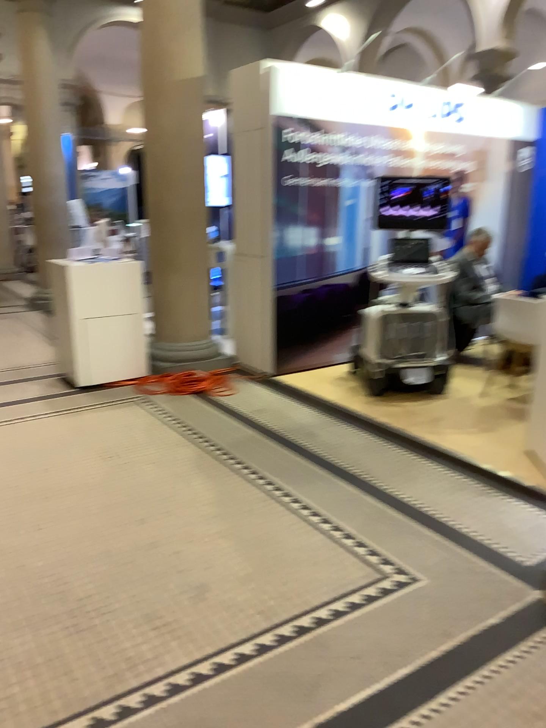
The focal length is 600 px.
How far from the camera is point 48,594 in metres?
2.29

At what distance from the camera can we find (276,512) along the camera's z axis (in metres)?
2.90

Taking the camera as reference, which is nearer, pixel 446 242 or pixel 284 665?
pixel 284 665

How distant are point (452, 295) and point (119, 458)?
8.53 ft

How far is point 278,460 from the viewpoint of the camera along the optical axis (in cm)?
349

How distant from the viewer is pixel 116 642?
2.03 m

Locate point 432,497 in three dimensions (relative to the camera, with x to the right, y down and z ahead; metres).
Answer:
(0.81, 0.71, 3.04)

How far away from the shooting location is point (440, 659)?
1958mm

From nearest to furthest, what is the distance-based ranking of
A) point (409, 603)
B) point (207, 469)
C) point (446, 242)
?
point (409, 603) → point (207, 469) → point (446, 242)

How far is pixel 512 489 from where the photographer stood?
3.13 metres

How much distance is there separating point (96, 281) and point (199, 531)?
106 inches

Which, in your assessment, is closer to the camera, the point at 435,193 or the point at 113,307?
the point at 435,193

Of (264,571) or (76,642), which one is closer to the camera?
(76,642)

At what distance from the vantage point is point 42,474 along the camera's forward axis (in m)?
3.29

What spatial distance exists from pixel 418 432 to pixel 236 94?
2945 millimetres

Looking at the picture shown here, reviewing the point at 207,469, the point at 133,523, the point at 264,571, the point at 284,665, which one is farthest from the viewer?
the point at 207,469

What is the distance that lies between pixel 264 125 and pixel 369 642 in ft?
12.4

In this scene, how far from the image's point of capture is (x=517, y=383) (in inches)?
185

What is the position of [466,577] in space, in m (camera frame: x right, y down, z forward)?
(0.77, 0.87, 2.38)

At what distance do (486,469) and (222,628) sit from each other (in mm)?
1853

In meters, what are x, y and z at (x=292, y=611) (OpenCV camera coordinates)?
(0.08, 0.92, 2.19)

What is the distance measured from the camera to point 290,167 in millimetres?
4812

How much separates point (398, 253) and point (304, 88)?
1544 millimetres
